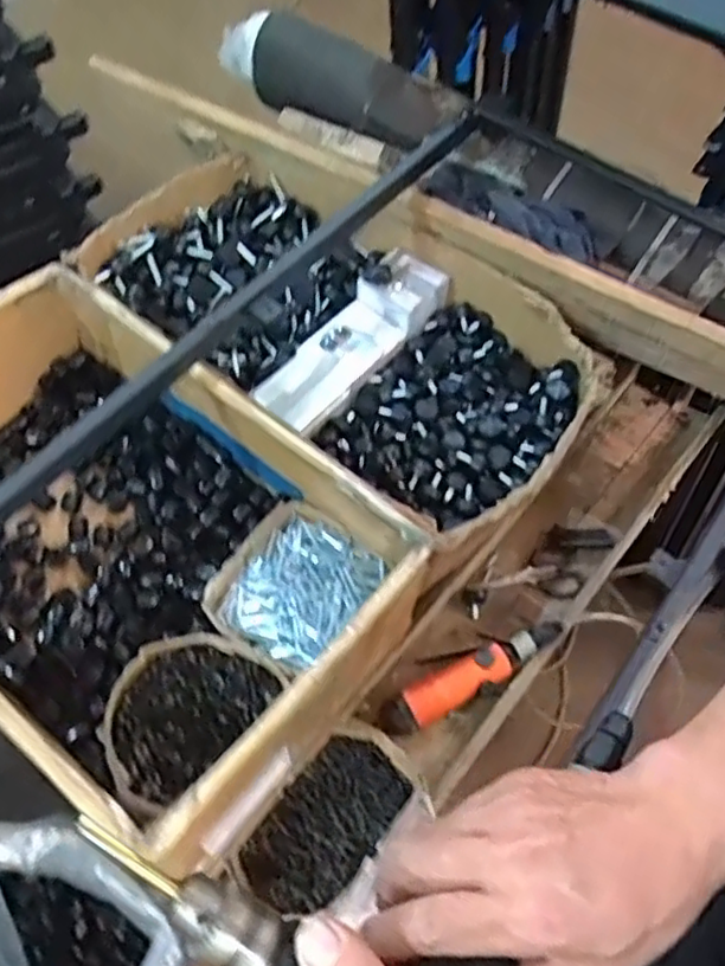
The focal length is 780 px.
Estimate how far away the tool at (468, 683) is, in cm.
80.7
